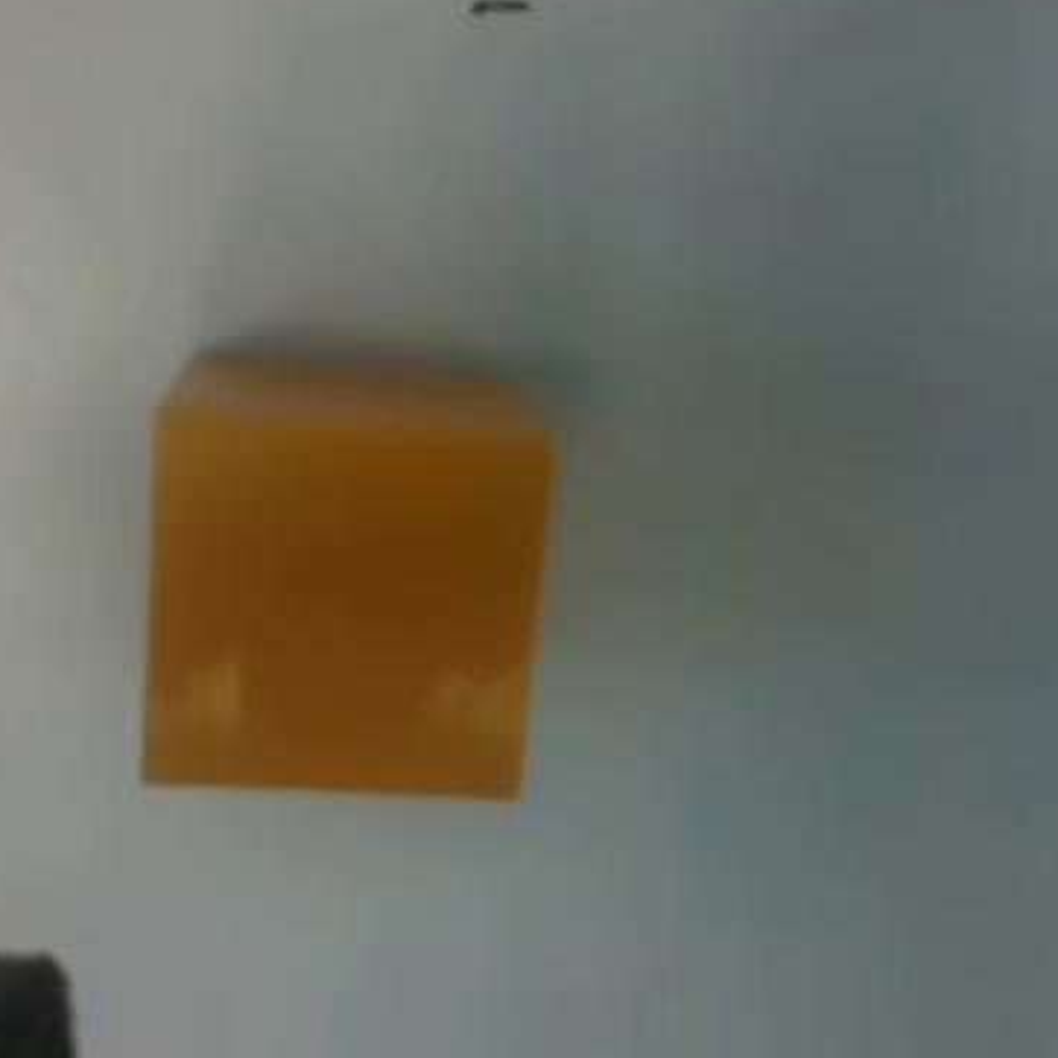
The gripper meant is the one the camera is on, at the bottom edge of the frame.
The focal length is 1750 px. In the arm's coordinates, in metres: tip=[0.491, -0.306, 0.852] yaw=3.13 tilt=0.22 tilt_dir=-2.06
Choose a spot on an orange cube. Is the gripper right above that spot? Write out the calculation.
Orange cube: at (346, 580)
Where the gripper would land: (519, 760)
Offset right in the picture ≈ -0.017 m
Offset up in the picture ≈ 0.020 m
Picture right, in the arm's axes = (cos(yaw), sin(yaw)) = (cos(3.13), sin(3.13)) = (-1.000, 0.012)
Picture up, in the arm's axes = (-sin(yaw), cos(yaw)) = (-0.012, -1.000)
Move = offset right × picture right + offset up × picture up = -0.017 × (-1.000, 0.012) + 0.020 × (-0.012, -1.000) = (0.017, -0.020) m
Goal = tip + move = (0.491, -0.306) + (0.017, -0.020) = (0.508, -0.326) m
Length of the move = √(0.017² + (-0.020)²) = 0.026 m
Lined up (within 0.02 m)? 0.026 ≥ 0.02, so no
